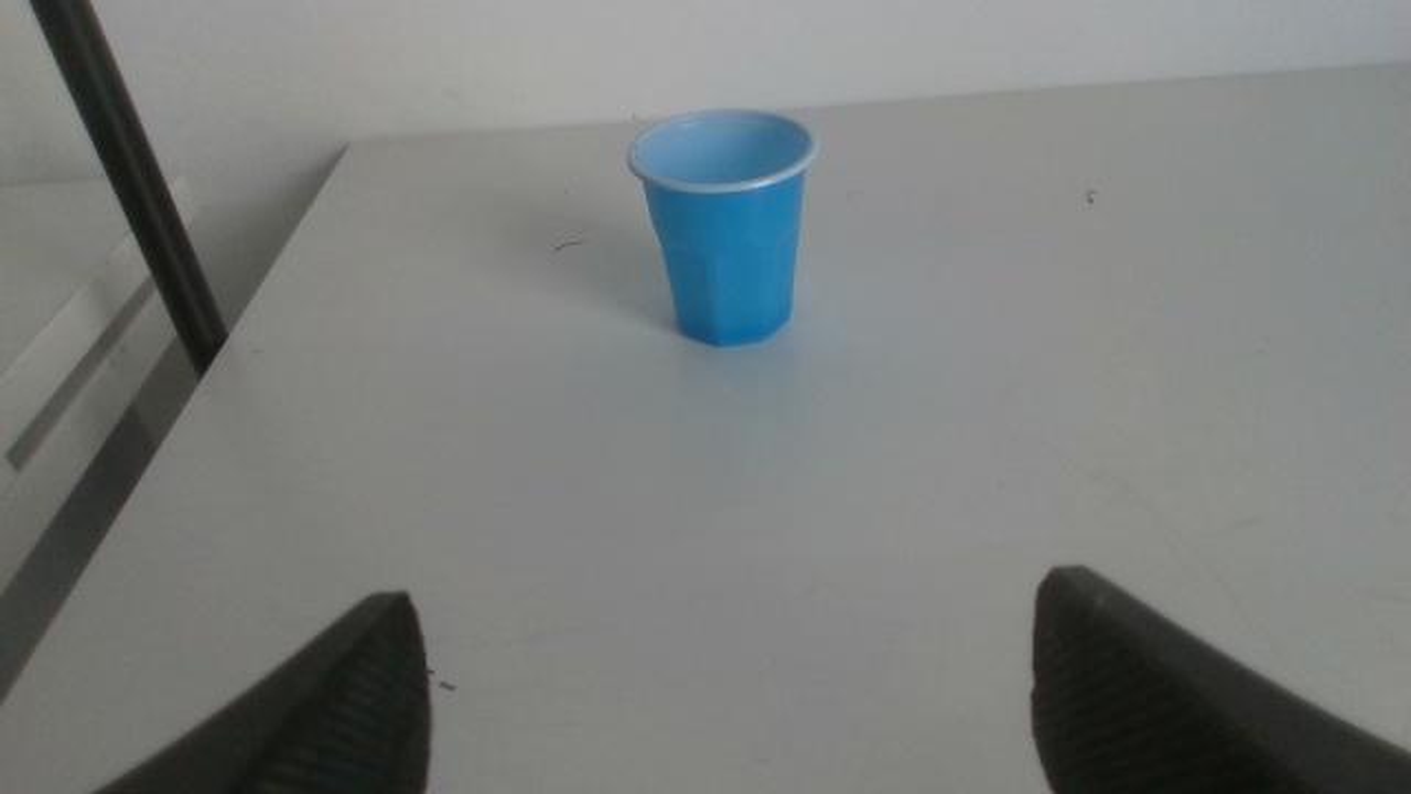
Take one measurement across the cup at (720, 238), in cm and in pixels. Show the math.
Physical size ~ 9.6 cm
Endpoints: (720, 111), (720, 347)
Apparent size = 347 - 111 = 236 px
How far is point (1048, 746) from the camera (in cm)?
11.4
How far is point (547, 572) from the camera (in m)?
0.313
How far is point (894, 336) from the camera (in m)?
0.407
